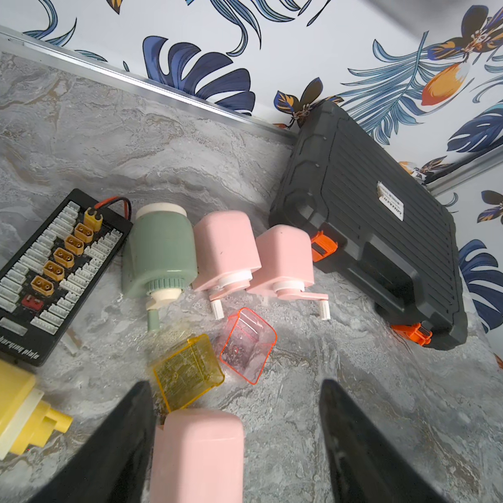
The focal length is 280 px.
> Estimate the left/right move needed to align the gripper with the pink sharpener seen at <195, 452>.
3.0 cm left
